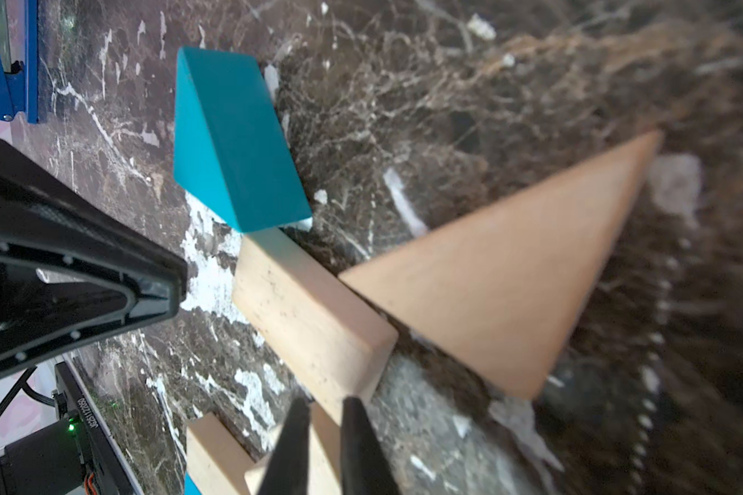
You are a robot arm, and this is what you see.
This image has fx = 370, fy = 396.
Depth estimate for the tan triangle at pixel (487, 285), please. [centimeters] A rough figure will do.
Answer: 6 cm
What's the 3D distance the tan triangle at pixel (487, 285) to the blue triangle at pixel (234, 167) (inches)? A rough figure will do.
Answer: 3 in
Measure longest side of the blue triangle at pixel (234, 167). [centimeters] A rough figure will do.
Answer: 6 cm
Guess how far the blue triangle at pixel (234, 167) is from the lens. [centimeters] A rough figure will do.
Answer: 11 cm
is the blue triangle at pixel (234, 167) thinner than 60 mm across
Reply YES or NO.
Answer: YES
